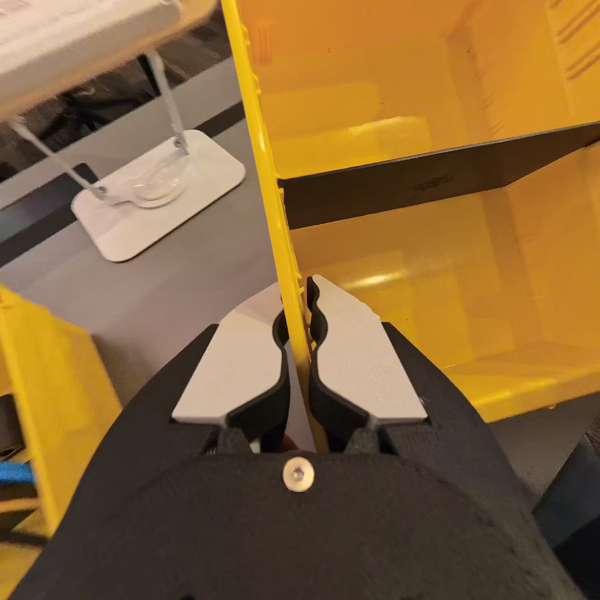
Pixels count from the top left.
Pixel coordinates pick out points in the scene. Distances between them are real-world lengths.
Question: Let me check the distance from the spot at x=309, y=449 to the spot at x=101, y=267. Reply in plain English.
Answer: 33.4 centimetres

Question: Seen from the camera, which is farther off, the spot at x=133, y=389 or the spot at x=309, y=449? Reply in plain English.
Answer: the spot at x=133, y=389

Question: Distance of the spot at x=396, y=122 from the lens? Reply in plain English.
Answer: 19.6 centimetres from the camera.

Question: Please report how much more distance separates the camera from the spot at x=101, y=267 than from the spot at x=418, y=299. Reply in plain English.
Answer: The gap is 13.3 centimetres.

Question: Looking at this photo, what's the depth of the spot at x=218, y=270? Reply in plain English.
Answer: Approximately 30.8 centimetres.

